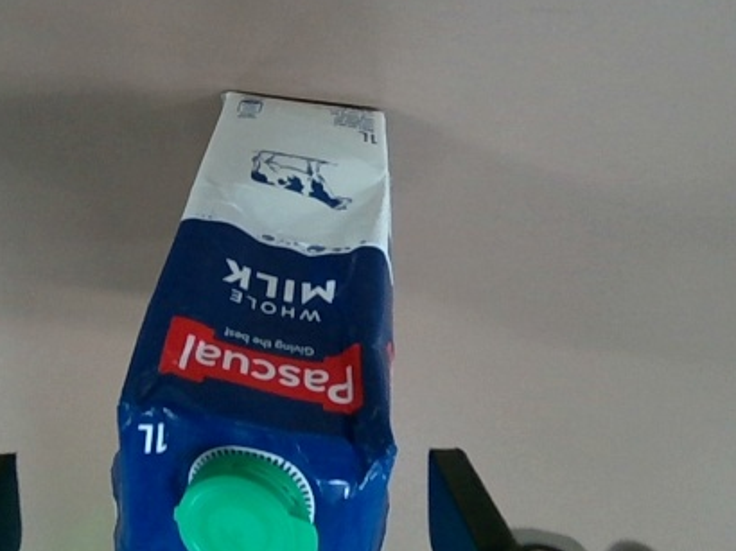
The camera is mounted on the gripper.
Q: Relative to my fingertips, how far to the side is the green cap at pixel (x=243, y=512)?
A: right by 0.5cm
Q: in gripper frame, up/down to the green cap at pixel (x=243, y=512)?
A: down by 0.8cm
